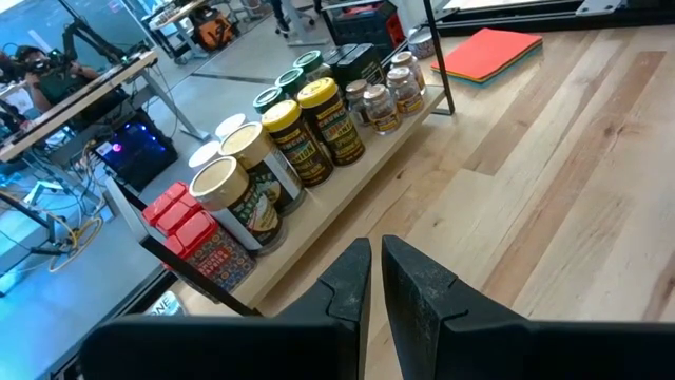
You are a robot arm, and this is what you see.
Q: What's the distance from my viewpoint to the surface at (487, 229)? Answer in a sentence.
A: Measured from the camera, the surface at (487, 229) is 35.9 cm away.
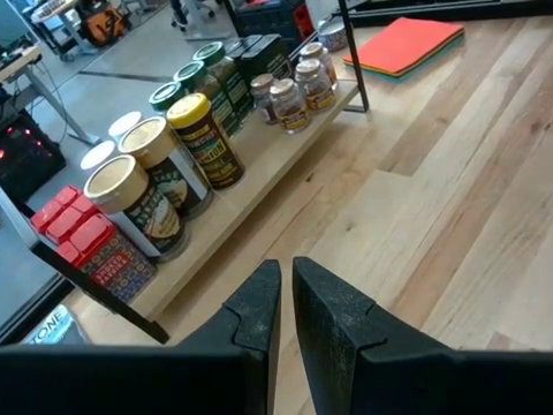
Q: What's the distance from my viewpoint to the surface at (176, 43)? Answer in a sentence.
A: Measured from the camera, the surface at (176, 43) is 380.1 cm away.
